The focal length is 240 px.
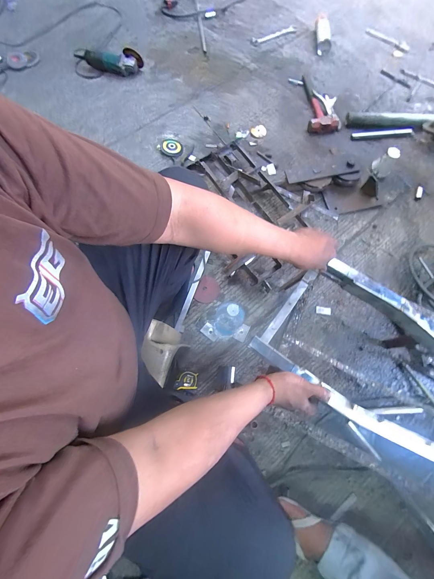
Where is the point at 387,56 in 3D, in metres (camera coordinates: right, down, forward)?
(0.887, -1.211, 1.264)

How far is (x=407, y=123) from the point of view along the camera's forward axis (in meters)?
1.08

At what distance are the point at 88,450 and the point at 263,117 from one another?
136.9cm

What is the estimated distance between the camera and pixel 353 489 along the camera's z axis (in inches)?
27.33

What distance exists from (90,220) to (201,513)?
0.37 metres

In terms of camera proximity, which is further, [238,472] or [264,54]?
[264,54]

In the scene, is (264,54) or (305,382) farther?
(264,54)

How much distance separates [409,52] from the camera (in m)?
1.29

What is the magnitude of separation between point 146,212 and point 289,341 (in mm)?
402

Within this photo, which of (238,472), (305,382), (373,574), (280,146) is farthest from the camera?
(280,146)

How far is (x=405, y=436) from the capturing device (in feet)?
1.43

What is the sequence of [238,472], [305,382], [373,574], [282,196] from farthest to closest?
[282,196] → [373,574] → [305,382] → [238,472]

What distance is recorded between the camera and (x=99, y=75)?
1.16m

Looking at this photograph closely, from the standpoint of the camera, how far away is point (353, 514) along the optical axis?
676mm

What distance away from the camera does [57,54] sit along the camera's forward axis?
128.4 centimetres

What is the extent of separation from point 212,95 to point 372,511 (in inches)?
67.77

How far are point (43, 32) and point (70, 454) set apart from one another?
216.9 centimetres

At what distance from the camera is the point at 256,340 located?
48.7 centimetres

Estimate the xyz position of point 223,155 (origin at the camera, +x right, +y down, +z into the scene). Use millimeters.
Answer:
(28, -575, 1037)

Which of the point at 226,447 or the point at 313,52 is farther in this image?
the point at 313,52

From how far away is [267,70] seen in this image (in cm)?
124.2

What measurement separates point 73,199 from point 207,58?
5.108 ft

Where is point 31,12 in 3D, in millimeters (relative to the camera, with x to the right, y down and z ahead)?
(-1089, -1621, 1421)
